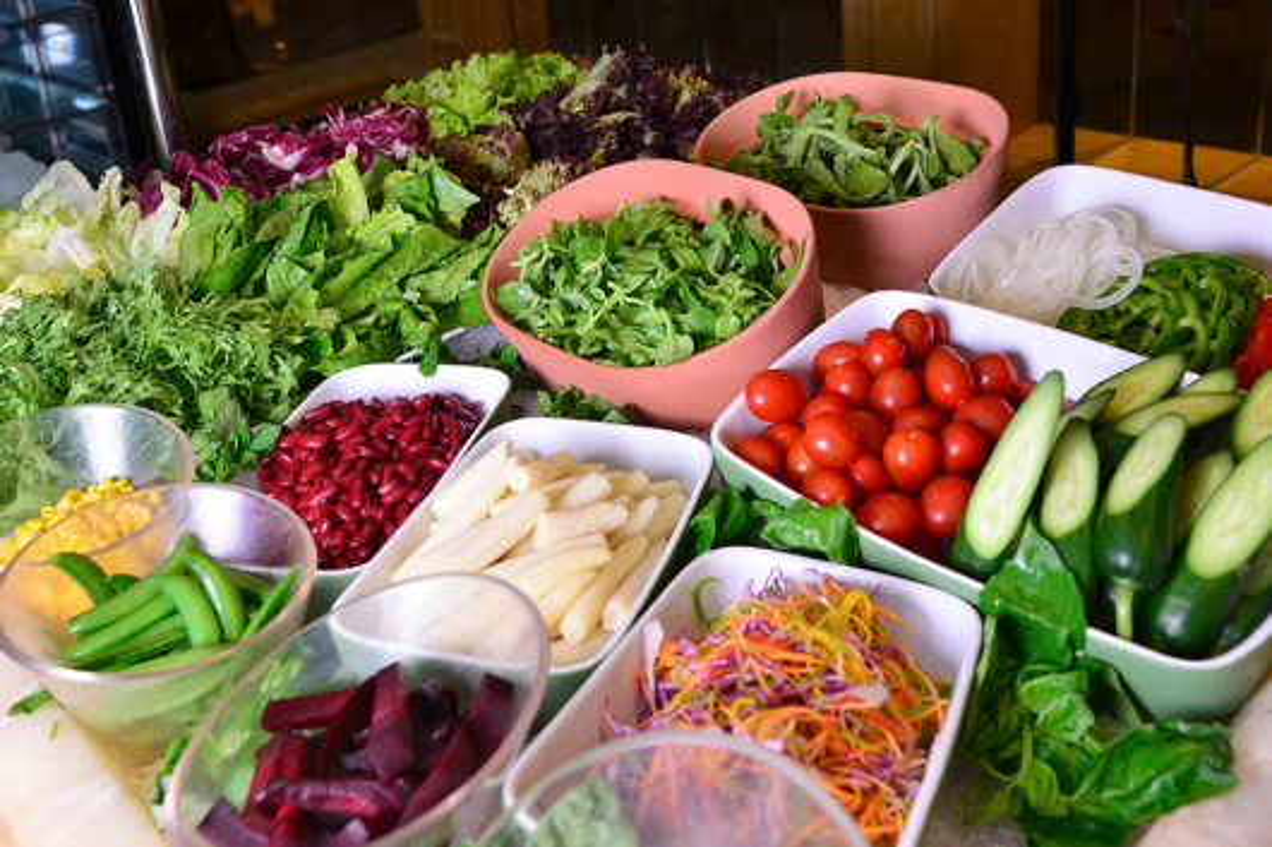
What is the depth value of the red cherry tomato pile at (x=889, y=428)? About 42.7 inches.
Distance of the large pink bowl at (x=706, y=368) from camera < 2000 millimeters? Yes.
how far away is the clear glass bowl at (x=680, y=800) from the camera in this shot About 31.9 inches.
